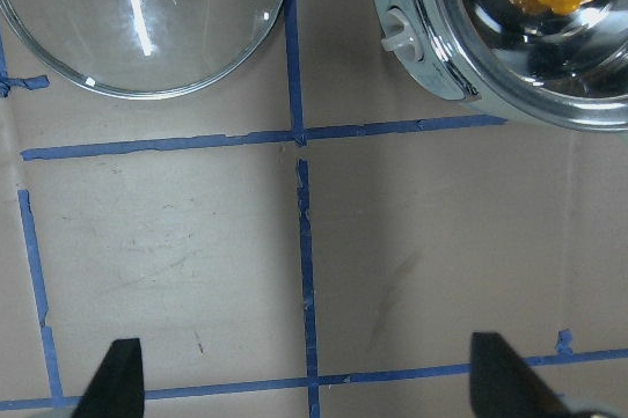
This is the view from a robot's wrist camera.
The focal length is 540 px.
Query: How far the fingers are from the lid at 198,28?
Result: 12.8 in
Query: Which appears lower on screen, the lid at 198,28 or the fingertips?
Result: the fingertips
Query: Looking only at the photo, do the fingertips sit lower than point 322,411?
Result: no
